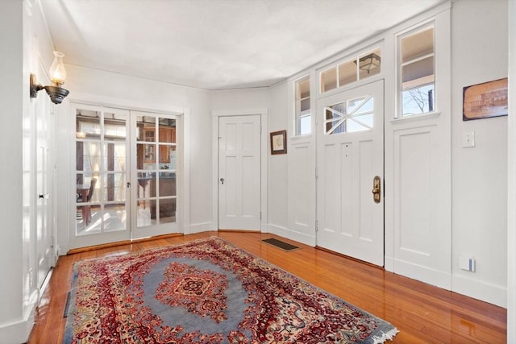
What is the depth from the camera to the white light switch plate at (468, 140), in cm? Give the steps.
Edge pixels: (468, 131), (468, 147)
Physical size across the line of sight ~ 13.5 cm
Size in the image = 147 - 131 = 16 px
Focal length ~ 260 px
Distance = focal length * physical size / size in the image = 260 * 13.5 / 16 = 219.4 cm
